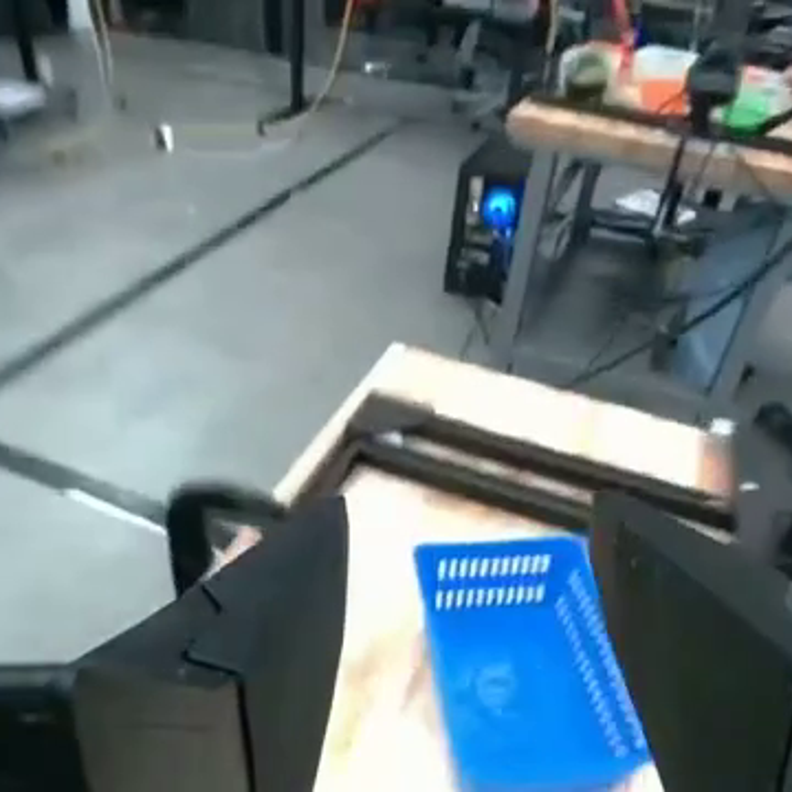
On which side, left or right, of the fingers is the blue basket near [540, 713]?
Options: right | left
right
